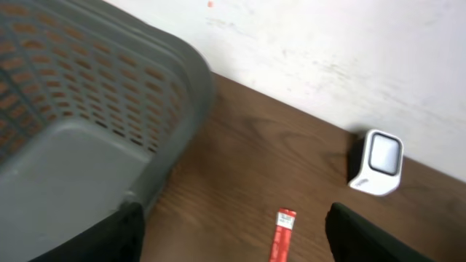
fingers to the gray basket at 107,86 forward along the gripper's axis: 10 inches.
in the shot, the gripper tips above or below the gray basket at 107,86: Below.
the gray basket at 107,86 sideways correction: 7 inches left.
